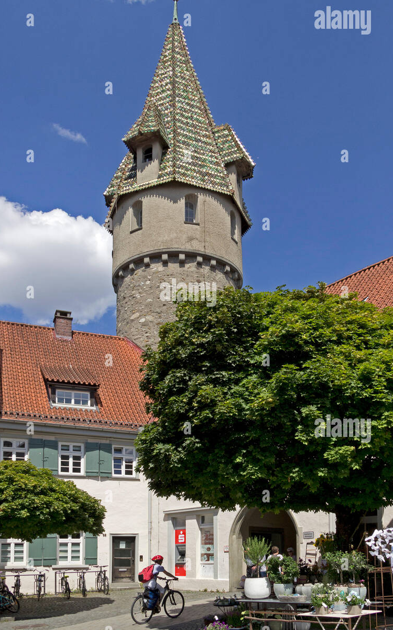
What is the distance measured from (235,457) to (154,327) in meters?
19.4

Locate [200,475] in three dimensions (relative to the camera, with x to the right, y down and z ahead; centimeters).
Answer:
(10, 348, 1554)

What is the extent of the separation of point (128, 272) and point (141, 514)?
13022mm

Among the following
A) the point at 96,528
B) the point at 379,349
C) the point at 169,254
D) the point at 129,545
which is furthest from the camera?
the point at 169,254

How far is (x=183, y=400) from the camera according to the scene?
15.9m

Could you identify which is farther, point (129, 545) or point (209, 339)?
point (129, 545)

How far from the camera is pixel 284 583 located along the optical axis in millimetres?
13365

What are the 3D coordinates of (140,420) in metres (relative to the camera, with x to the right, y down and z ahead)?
(-2.30, 4.33, 29.34)

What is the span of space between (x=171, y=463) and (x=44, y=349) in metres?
16.8

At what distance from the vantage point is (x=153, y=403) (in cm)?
1747

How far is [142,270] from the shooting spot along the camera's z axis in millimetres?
35571

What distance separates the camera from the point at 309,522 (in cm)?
2376

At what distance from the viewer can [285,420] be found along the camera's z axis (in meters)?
14.8

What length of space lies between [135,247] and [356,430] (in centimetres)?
2298

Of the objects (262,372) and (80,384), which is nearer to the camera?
(262,372)

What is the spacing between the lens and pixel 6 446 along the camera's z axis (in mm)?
26017

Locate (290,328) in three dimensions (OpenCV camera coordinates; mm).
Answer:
(2009, 298, 15492)

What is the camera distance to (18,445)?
26240 mm

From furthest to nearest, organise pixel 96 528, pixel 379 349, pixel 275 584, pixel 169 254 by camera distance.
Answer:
pixel 169 254 > pixel 96 528 > pixel 379 349 > pixel 275 584

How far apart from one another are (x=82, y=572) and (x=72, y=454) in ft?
14.0

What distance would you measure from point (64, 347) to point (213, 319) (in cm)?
1663

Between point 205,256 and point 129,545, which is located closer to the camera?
point 129,545

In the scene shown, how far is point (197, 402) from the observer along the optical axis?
15582 mm
